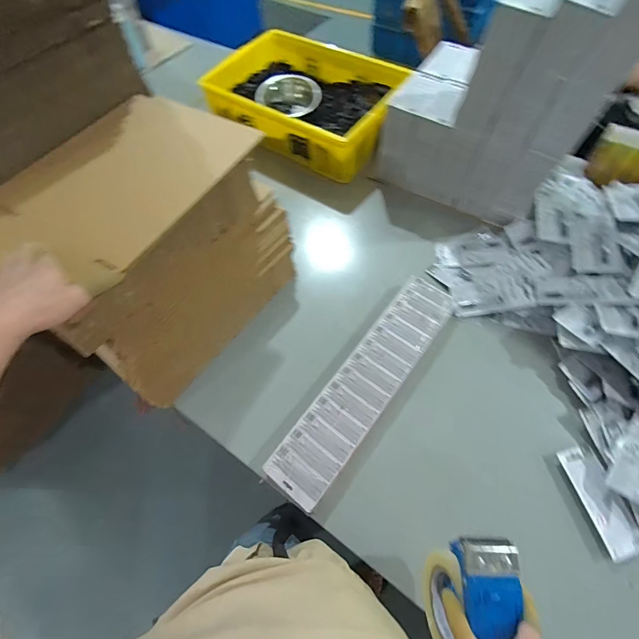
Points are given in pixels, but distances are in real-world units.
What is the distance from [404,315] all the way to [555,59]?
1.627 feet

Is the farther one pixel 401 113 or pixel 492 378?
pixel 401 113

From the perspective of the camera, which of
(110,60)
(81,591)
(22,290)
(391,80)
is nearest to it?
(22,290)

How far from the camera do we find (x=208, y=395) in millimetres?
680

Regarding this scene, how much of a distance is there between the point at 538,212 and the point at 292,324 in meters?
0.635

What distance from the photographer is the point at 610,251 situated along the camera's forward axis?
677mm

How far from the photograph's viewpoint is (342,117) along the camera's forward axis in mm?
953

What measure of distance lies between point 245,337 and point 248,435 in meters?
0.208

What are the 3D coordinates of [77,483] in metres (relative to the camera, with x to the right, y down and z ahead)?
(-0.933, 0.633, 1.262)

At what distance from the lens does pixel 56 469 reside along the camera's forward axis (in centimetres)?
124.3

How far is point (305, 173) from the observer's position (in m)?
1.009

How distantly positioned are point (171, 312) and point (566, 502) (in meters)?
0.774

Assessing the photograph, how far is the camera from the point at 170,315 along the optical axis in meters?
0.604

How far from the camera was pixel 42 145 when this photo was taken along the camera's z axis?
1.860 ft

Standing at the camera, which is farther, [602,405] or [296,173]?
[296,173]

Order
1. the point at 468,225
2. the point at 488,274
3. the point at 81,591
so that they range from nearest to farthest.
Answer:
the point at 488,274
the point at 468,225
the point at 81,591

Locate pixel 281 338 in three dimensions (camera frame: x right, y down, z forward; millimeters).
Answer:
(-86, 44, 741)

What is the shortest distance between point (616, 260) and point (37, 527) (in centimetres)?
189.7

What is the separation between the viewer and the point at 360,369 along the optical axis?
0.655 meters

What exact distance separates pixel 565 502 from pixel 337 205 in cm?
90.9

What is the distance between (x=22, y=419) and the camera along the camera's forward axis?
1.219m

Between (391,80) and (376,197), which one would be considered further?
(391,80)

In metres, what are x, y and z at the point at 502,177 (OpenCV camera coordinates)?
(0.409, -0.316, 0.729)
